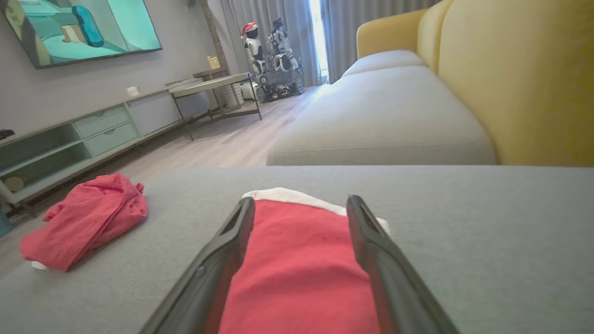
Comparing the surface at (526, 317) with the surface at (452, 49), the object at greater depth is the surface at (452, 49).
When the surface at (416, 68) and the surface at (298, 131) are compared by camera distance, the farther is the surface at (416, 68).
The depth of the surface at (426, 56) is 1.521 m.
The camera depth at the surface at (320, 227) is 0.182 m.
The image puts the surface at (214, 136) at a depth of 2.202 m.
A string stretched from the surface at (214, 136) to the surface at (416, 68) would measure 1.762 m.
